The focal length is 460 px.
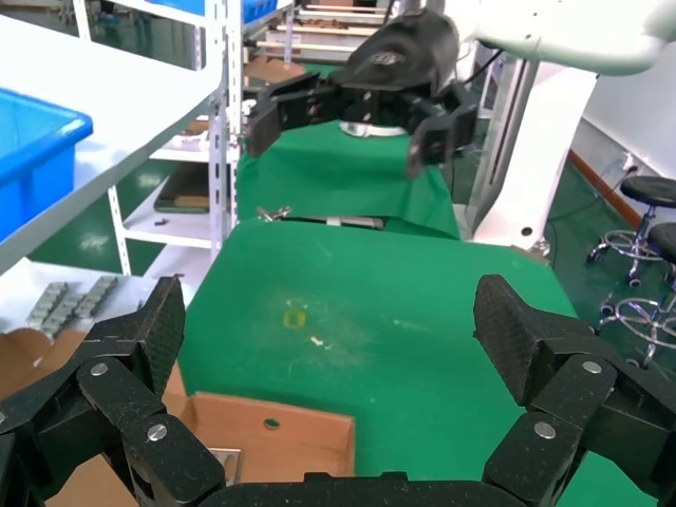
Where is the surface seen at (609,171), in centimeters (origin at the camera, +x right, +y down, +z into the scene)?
(183.4, -55.5, 328.1)

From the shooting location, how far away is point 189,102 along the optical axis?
0.611 m

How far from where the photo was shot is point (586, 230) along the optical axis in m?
2.900

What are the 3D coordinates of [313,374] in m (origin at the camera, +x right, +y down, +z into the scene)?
(-0.033, 0.157, 0.593)

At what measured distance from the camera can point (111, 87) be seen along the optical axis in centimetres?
58.9

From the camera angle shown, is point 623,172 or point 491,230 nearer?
point 491,230

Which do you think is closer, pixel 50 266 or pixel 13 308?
pixel 13 308

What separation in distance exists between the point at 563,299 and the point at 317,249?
422mm

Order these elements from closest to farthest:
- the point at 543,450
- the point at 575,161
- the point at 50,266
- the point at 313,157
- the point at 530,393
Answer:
the point at 543,450
the point at 530,393
the point at 50,266
the point at 313,157
the point at 575,161

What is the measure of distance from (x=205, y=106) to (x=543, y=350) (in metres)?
0.635

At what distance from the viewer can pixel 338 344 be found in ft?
2.120

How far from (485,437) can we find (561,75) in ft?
5.058

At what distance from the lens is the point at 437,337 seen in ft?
2.234

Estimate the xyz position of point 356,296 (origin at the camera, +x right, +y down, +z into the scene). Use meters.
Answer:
(0.028, 0.069, 0.744)

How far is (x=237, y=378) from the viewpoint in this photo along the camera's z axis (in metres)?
0.572

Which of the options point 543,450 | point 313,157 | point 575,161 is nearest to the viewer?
point 543,450

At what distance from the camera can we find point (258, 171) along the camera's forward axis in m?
1.395

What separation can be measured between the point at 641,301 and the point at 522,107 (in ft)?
3.481

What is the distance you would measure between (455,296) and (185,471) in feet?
2.400

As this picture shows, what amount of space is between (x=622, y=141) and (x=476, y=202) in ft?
5.781

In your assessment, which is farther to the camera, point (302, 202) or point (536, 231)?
point (536, 231)

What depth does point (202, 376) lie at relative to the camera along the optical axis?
1.868 feet

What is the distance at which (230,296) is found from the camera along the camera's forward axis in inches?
27.98
